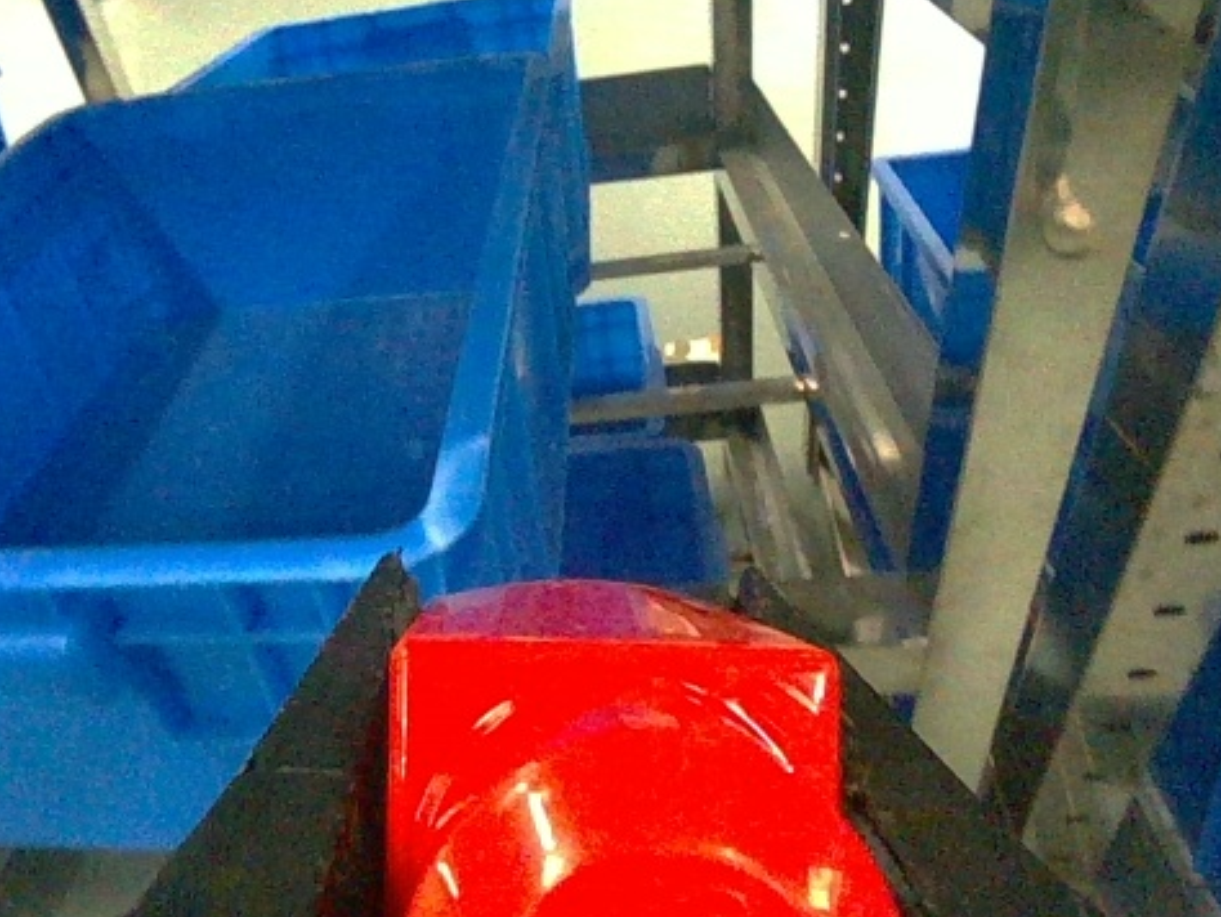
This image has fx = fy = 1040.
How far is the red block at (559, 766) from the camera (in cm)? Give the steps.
Physical span ≈ 3.1 cm
Endpoints: (387, 766), (843, 766)
Span in the image = 843 - 387 = 456 px
Distance = focal length * physical span / span in the image = 1040 * 3.1 / 456 = 7.1 cm
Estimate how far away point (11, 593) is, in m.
0.286
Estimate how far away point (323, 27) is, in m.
1.065
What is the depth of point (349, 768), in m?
0.067
